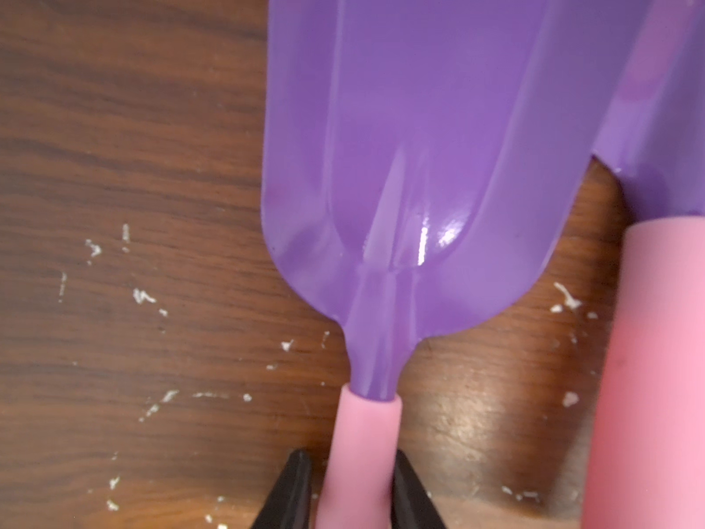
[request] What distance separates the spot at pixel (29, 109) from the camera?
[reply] roughly 8.1 centimeters
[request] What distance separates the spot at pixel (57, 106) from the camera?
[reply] roughly 8.1 centimeters
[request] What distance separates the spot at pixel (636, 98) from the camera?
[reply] roughly 8.1 centimeters
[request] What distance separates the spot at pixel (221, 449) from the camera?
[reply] roughly 9.0 centimeters
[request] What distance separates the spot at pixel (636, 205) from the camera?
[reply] roughly 8.2 centimeters
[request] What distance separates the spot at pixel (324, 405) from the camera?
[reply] roughly 8.9 centimeters
